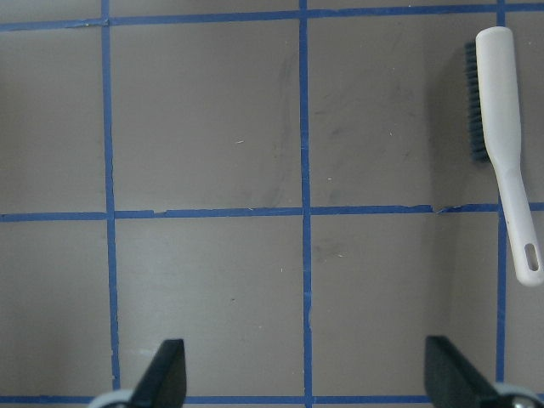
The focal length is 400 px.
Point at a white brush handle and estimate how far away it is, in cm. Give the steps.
Position in the image: (497, 80)
Opposite edges: (490, 28), (525, 284)
Size in pixels = √((525 − 490)² + (284 − 28)²) = 258 px
Physical size ≈ 26.7 cm
Depth = focal length × physical size ÷ size in pixels = 400 × 26.7 ÷ 258 = 41.4 cm
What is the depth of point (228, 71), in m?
0.48
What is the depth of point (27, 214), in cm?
49.4
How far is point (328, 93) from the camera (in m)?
0.47
